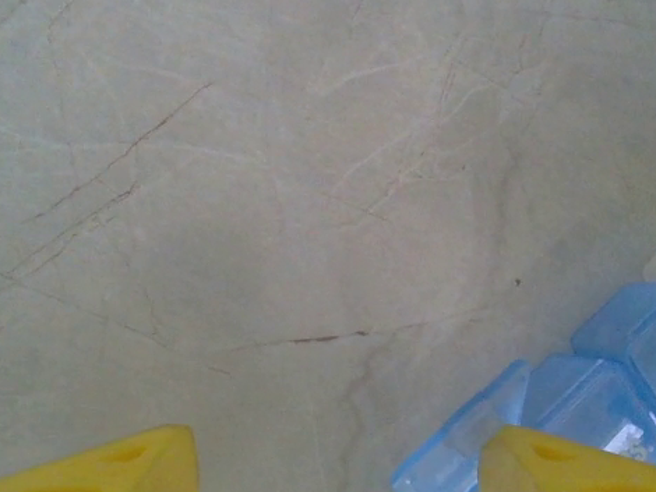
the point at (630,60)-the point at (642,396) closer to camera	The point at (642,396)
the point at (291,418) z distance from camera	122 mm
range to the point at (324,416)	124 mm
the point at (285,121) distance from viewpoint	125 mm
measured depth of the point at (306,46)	127 mm
